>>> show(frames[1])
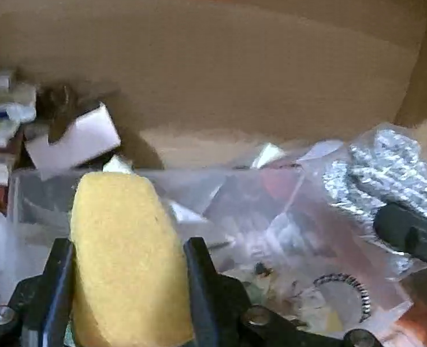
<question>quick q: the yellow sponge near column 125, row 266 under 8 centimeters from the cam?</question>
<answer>no</answer>
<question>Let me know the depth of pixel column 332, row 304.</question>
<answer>approximately 25.5 centimeters</answer>
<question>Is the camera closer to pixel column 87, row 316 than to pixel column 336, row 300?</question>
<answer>yes</answer>
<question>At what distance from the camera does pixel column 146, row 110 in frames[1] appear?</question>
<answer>approximately 35.0 centimeters</answer>
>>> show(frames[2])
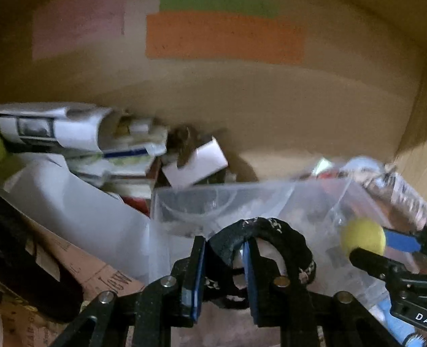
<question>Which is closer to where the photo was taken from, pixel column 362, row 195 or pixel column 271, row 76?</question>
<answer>pixel column 362, row 195</answer>
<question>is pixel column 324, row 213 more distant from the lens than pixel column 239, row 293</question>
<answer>yes</answer>
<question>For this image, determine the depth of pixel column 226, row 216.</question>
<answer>approximately 25.6 centimeters</answer>
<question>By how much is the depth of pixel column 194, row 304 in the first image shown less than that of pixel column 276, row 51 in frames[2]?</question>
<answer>13.5 centimeters</answer>
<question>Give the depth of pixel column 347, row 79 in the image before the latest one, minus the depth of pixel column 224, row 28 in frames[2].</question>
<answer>21.3 centimeters</answer>
